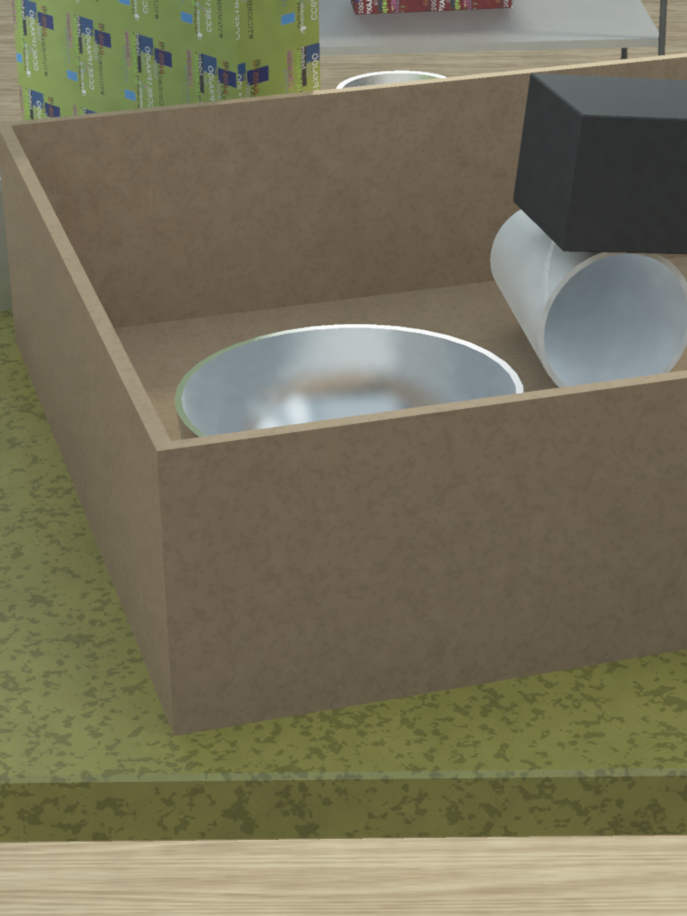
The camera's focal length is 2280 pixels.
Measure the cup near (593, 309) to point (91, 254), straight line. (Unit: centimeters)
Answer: 26.3
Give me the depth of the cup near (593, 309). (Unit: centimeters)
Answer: 118.0
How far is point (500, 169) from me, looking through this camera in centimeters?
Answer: 123.9
